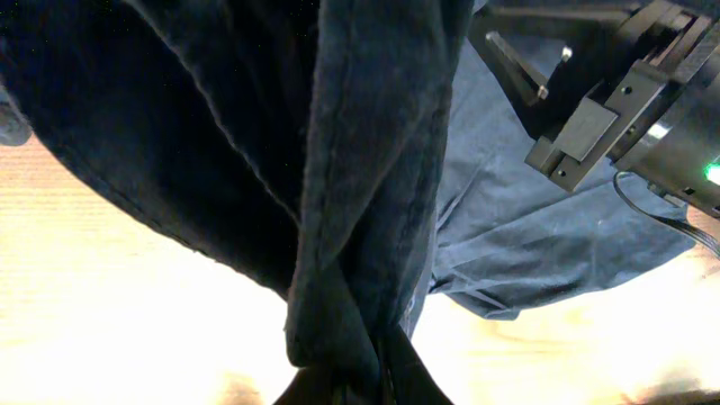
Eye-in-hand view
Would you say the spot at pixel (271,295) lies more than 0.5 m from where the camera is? no
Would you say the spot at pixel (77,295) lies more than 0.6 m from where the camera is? no
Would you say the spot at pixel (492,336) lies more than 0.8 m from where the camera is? no
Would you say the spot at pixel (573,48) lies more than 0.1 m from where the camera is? yes
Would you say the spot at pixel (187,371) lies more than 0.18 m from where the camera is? yes
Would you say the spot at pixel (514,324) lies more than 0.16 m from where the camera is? yes
